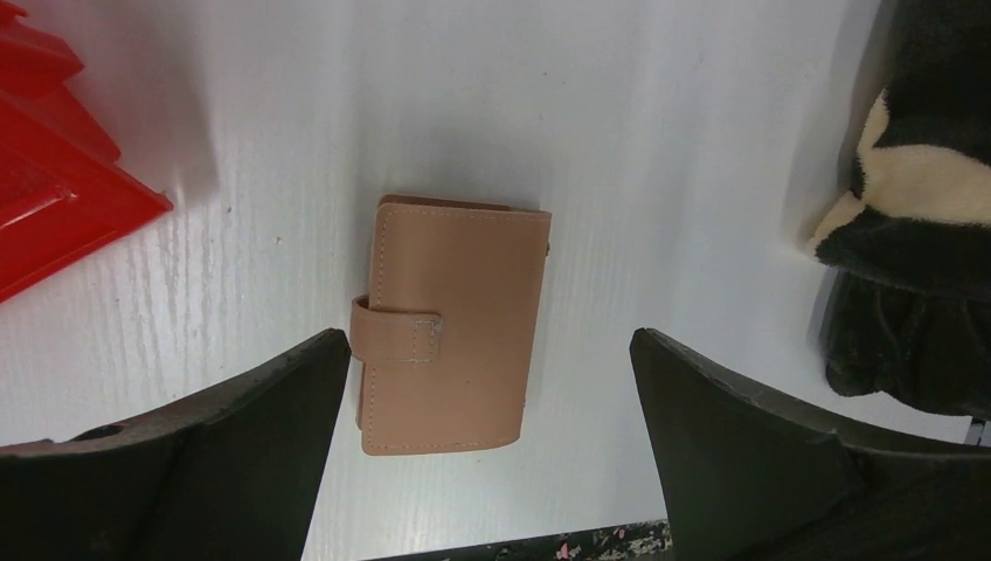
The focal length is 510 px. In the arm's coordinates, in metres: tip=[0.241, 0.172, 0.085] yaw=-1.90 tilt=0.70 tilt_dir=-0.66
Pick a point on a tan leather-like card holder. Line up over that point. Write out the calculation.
Tan leather-like card holder: pixel (445, 312)
Where the gripper would land: (454, 296)
Offset right in the picture ≈ -0.004 m
Offset up in the picture ≈ -0.006 m
Picture right, in the arm's axes = (cos(yaw), sin(yaw)) = (cos(-1.90), sin(-1.90)) = (-0.323, -0.946)
Picture up, in the arm's axes = (-sin(yaw), cos(yaw)) = (0.946, -0.323)
Move = offset right × picture right + offset up × picture up = -0.004 × (-0.323, -0.946) + (-0.006) × (0.946, -0.323) = (-0.004, 0.006) m
Target = tip + move = (0.241, 0.172) + (-0.004, 0.006) = (0.237, 0.178) m
Length of the move = √((-0.004)² + 0.006²) = 0.007 m
Already lined up (within 0.02 m)? 0.007 < 0.02, so yes
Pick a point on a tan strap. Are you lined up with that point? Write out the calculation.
Tan strap: pixel (394, 336)
Where the gripper would land: (454, 296)
Offset right in the picture ≈ -0.024 m
Offset up in the picture ≈ -0.013 m
Picture right, in the arm's axes = (cos(yaw), sin(yaw)) = (cos(-1.90), sin(-1.90)) = (-0.323, -0.946)
Picture up, in the arm's axes = (-sin(yaw), cos(yaw)) = (0.946, -0.323)
Move = offset right × picture right + offset up × picture up = -0.024 × (-0.323, -0.946) + (-0.013) × (0.946, -0.323) = (-0.005, 0.027) m
Target = tip + move = (0.241, 0.172) + (-0.005, 0.027) = (0.236, 0.199) m
Length of the move = √((-0.005)² + 0.027²) = 0.027 m
Lined up (within 0.02 m)? 0.027 ≥ 0.02, so no
